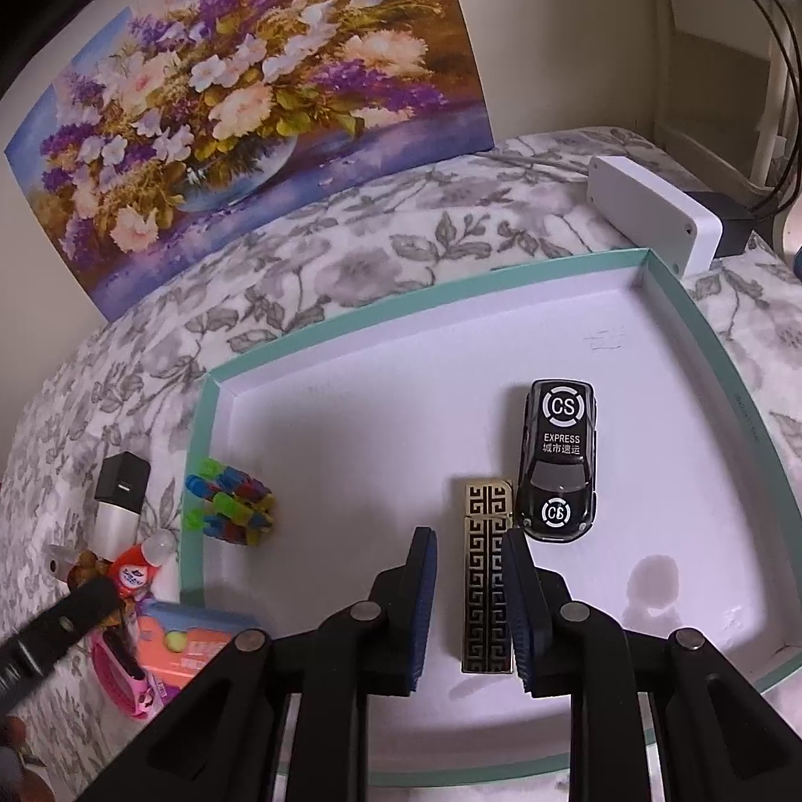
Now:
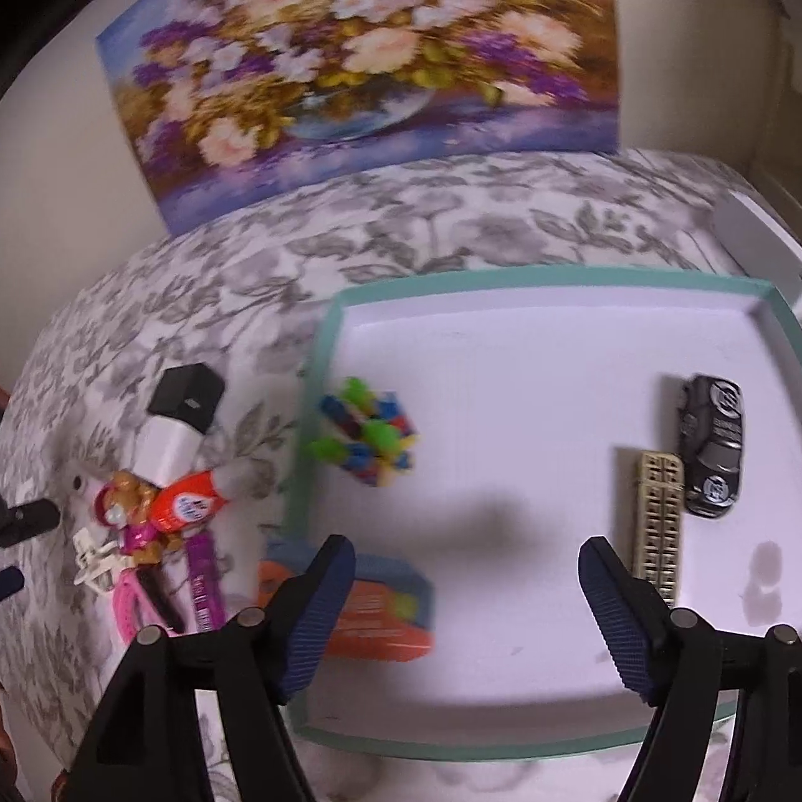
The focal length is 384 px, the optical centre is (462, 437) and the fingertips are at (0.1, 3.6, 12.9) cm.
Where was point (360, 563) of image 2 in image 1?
[222, 618]
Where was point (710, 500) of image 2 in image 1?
[550, 526]
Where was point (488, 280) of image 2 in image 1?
[338, 326]
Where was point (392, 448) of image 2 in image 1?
[237, 516]
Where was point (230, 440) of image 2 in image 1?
[157, 514]
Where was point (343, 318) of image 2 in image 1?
[219, 394]
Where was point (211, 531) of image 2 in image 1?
[152, 593]
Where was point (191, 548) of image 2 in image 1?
[139, 610]
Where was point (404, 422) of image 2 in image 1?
[250, 489]
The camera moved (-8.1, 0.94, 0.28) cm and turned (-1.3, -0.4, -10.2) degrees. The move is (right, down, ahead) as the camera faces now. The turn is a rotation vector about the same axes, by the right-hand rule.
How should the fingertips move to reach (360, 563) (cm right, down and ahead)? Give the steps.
In image 1: (222, 618)
Lens distortion: too large to triangulate
Depth ≈ 13.9 cm
Right of the camera ≈ -3.9 cm
Down from the camera ≈ 4.9 cm
From the fingertips = (right, down, depth) − fingertips = (-3.9, 4.9, 13.9) − (0.1, 3.6, 12.9) = (-4.0, 1.3, 1.0) cm
Between the fingers? maybe
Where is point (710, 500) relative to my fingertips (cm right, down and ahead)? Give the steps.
In image 1: (550, 526)
Lens distortion: too large to triangulate
Depth ≈ 14.4 cm
Right of the camera ≈ 11.0 cm
Down from the camera ≈ 2.8 cm
From the fingertips = (right, down, depth) − fingertips = (11.0, 2.8, 14.4) − (0.1, 3.6, 12.9) = (10.9, -0.8, 1.5) cm
Between the fingers? no
